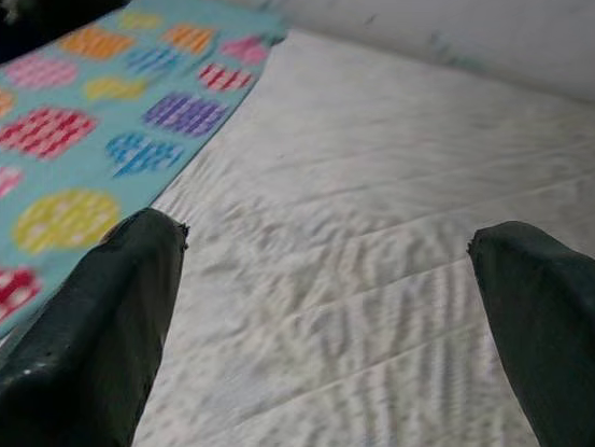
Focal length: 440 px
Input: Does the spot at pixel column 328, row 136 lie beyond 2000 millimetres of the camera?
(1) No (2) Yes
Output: 1
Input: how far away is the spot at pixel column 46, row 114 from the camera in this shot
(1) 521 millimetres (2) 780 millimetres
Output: 2
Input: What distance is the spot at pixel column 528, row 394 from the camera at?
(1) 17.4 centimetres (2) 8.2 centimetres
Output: 2
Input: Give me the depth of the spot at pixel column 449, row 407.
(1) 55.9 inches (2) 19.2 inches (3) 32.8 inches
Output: 2
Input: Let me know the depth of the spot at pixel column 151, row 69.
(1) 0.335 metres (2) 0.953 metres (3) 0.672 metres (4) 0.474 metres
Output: 2
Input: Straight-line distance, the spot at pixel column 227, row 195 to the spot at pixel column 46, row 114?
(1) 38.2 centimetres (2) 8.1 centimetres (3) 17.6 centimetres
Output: 1
